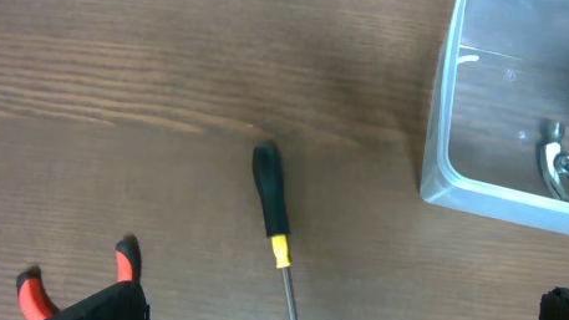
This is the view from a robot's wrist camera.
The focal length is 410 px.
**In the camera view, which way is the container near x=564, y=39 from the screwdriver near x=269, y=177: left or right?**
right

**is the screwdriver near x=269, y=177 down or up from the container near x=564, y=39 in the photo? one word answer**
down

